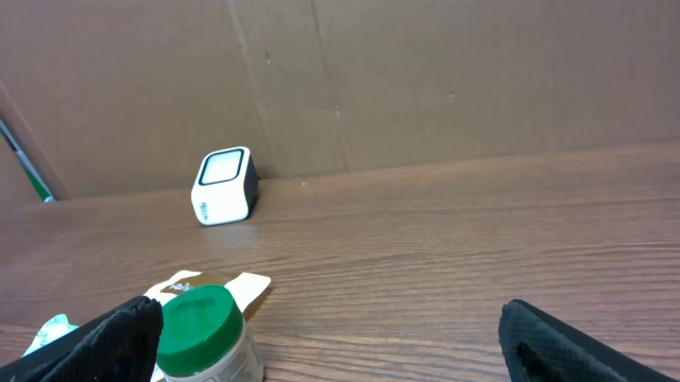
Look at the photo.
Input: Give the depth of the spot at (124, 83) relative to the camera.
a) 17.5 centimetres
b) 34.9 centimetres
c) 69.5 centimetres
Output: c)
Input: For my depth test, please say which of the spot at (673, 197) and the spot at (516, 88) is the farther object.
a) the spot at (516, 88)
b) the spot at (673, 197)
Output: a)
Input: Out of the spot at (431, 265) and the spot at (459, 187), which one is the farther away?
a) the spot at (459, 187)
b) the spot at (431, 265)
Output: a)
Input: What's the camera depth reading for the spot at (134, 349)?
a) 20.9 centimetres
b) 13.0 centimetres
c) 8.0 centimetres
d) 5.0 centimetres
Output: c)
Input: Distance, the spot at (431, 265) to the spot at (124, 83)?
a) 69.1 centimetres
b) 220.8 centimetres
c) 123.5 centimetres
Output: a)
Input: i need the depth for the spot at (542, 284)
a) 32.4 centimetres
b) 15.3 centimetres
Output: a)
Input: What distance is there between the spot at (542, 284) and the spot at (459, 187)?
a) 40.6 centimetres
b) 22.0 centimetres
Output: b)
